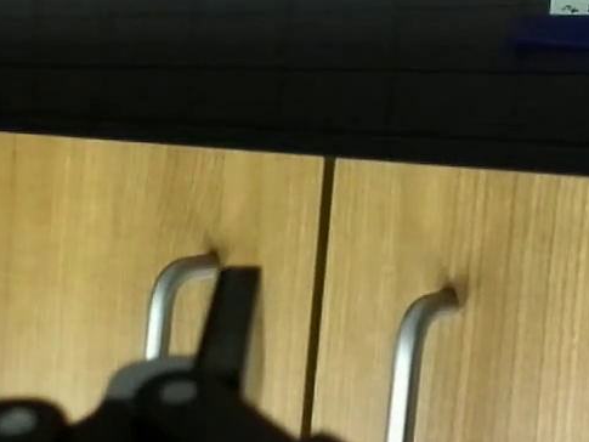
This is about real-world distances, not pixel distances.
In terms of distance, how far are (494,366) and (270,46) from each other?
468 millimetres

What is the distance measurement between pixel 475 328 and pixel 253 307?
0.202 metres

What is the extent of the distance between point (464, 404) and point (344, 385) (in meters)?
0.049

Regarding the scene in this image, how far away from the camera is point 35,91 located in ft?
2.876

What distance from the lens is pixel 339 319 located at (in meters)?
0.354

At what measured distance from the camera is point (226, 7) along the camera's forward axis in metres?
0.761

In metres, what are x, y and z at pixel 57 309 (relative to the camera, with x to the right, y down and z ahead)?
(-0.111, 0.042, 0.430)

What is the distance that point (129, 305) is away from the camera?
407 millimetres

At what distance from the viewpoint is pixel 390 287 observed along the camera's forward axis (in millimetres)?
344

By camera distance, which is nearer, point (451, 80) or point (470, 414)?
point (470, 414)

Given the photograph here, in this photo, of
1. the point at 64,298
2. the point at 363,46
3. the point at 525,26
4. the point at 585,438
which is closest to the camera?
the point at 585,438

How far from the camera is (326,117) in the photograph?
2.322 ft

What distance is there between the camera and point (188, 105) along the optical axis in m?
0.779

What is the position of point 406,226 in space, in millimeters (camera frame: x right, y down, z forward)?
(43, 2, 343)

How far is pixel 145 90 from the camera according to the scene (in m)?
0.805

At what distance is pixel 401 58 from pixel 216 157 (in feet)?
1.057

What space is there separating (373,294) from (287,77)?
0.409 meters

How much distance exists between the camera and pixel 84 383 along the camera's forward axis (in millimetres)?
419

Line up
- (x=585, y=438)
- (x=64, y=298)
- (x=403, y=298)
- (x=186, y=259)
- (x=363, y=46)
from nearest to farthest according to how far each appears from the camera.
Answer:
(x=585, y=438) < (x=403, y=298) < (x=186, y=259) < (x=64, y=298) < (x=363, y=46)

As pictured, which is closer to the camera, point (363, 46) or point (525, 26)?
point (525, 26)

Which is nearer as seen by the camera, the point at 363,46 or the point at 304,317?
the point at 304,317

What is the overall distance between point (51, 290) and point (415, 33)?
35.9 centimetres

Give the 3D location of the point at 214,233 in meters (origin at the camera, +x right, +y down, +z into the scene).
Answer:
(-0.034, 0.005, 0.387)
